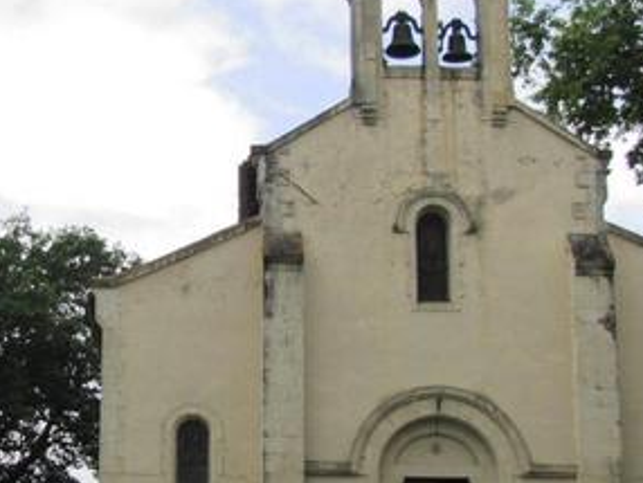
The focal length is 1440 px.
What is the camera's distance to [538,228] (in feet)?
88.6

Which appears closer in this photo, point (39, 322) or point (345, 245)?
point (345, 245)

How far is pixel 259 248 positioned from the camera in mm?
26813

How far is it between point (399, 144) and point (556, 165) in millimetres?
2966

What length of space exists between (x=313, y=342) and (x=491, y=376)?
3271 mm

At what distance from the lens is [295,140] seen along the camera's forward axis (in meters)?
26.8

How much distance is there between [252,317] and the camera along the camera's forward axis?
26.5m

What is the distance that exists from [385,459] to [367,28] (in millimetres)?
8115

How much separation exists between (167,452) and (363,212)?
224 inches

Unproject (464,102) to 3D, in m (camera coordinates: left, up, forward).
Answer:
(-2.66, 2.60, 27.37)

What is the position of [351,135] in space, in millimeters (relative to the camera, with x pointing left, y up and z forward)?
(-553, 1958, 26954)

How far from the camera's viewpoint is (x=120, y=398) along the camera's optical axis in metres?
25.8

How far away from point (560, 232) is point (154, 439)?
8.40 metres

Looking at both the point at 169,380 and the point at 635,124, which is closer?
the point at 169,380

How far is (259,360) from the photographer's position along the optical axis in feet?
86.4

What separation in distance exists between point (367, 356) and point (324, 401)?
3.81 ft

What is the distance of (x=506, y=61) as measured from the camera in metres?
27.6

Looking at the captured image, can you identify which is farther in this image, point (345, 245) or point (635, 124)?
point (635, 124)

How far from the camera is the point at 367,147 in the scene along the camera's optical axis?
27.0 m

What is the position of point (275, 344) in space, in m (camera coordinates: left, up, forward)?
(0.81, -1.82, 25.22)

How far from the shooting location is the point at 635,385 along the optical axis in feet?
89.0
